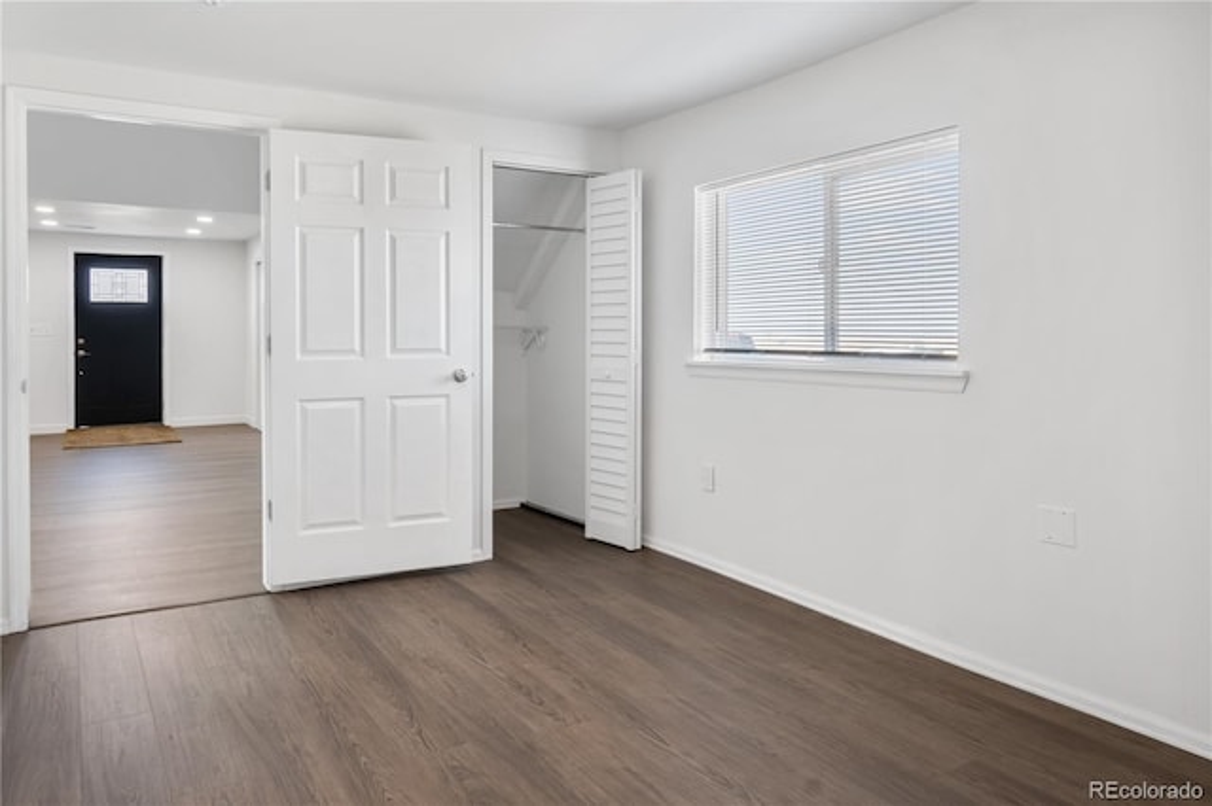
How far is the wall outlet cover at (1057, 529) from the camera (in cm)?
268.6
